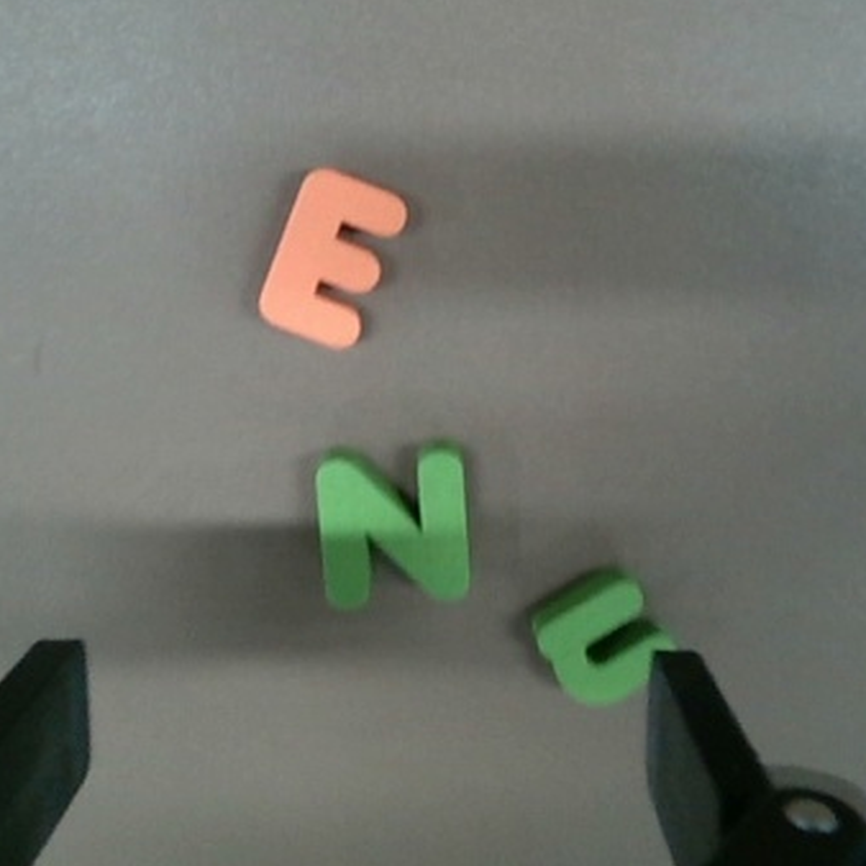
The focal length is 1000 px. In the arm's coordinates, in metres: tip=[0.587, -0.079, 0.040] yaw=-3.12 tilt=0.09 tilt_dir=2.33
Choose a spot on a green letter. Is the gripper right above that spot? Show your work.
Green letter: at (362, 511)
Going straight down, the gripper lands at: (368, 596)
Error right in the image ≈ -0.001 m
Error up in the image ≈ 0.019 m
Image right, in the arm's axes = (cos(yaw), sin(yaw)) = (cos(-3.12), sin(-3.12)) = (-1.000, -0.022)
Image up, in the arm's axes = (-sin(yaw), cos(yaw)) = (0.022, -1.000)
Move = error right * image right + error up * image up = -0.001 * (-1.000, -0.022) + 0.019 * (0.022, -1.000) = (0.001, -0.019) m
Target = tip + move = (0.587, -0.079) + (0.001, -0.019) = (0.588, -0.098) m
Distance to move = sqrt(0.001^2 + (-0.019)^2) = 0.019 m
Lined up (within 0.02 m)? 0.019 < 0.02, so yes
